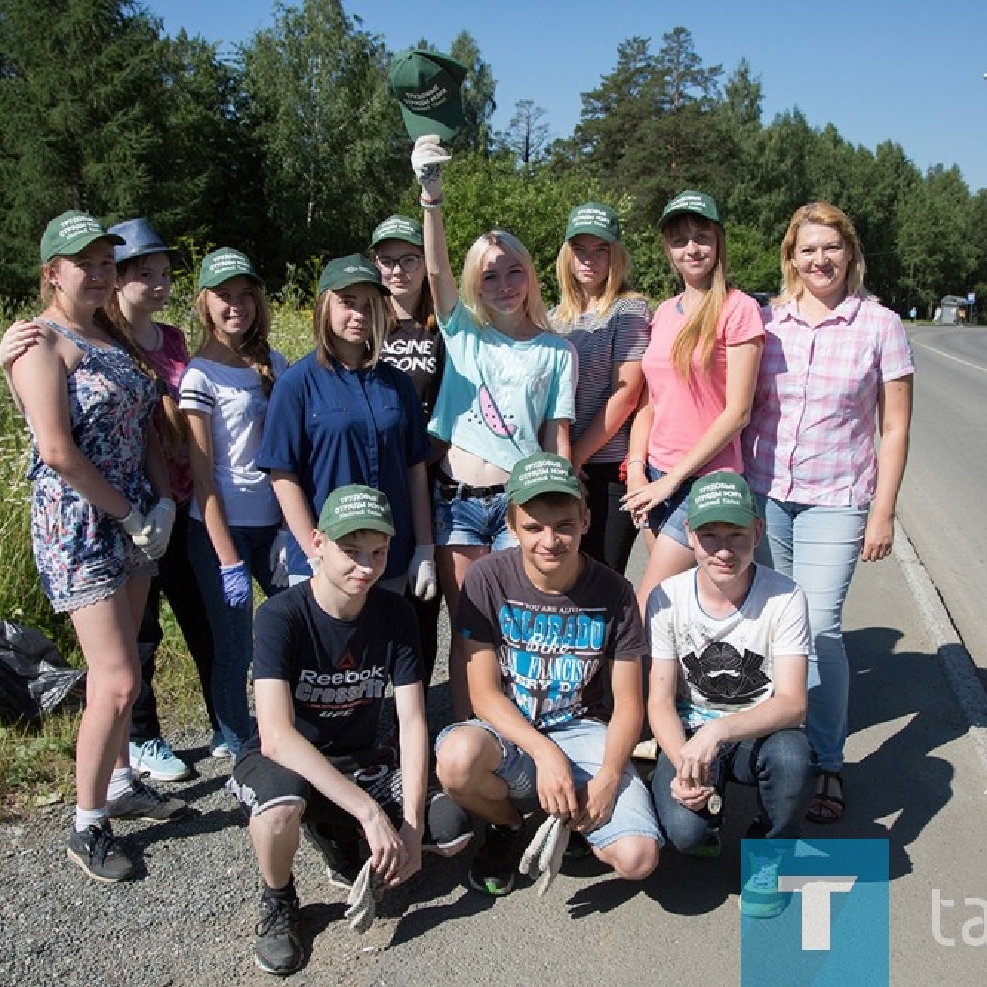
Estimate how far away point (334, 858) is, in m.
3.03
